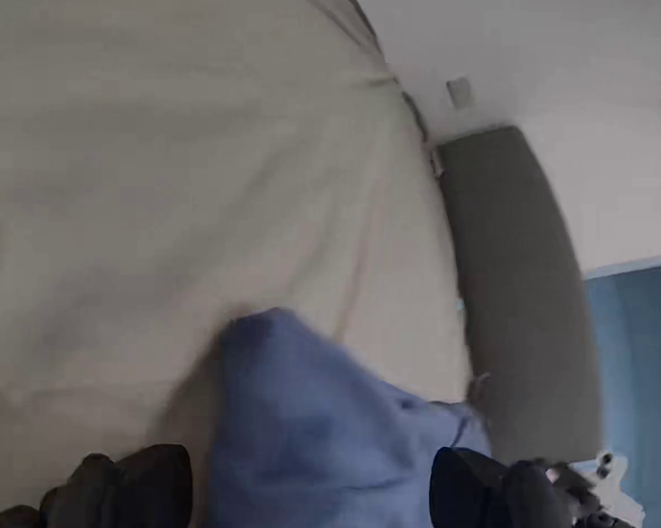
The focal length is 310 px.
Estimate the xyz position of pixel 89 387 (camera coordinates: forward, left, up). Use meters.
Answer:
(0.075, 0.077, -0.037)

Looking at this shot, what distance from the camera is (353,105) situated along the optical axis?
1.416ft

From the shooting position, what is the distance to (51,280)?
0.238 feet

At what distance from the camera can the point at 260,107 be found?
8.08 inches

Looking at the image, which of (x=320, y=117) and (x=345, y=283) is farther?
(x=320, y=117)

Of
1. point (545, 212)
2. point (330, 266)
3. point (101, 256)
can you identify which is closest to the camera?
point (101, 256)

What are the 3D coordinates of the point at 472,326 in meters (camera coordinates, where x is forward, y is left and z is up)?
(1.061, -0.524, -0.216)

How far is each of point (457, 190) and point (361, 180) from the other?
1157 millimetres

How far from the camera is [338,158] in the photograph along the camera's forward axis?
311 millimetres

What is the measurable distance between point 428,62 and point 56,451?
1.519 m

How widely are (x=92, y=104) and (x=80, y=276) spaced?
0.074 meters

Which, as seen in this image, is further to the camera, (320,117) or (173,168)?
(320,117)

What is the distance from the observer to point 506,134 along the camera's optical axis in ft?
4.402

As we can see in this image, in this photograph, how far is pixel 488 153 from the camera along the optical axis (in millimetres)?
1348

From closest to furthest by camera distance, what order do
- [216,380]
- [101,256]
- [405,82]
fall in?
[101,256]
[216,380]
[405,82]

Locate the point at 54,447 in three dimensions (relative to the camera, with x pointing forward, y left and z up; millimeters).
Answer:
(57, 82, -51)

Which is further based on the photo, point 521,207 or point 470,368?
point 521,207

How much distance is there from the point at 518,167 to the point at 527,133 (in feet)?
1.026

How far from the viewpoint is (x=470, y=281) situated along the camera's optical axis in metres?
1.142

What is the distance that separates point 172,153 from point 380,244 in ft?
0.884

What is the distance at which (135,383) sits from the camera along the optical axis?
9.0cm

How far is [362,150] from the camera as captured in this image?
15.64 inches

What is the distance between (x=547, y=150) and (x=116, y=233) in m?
1.719
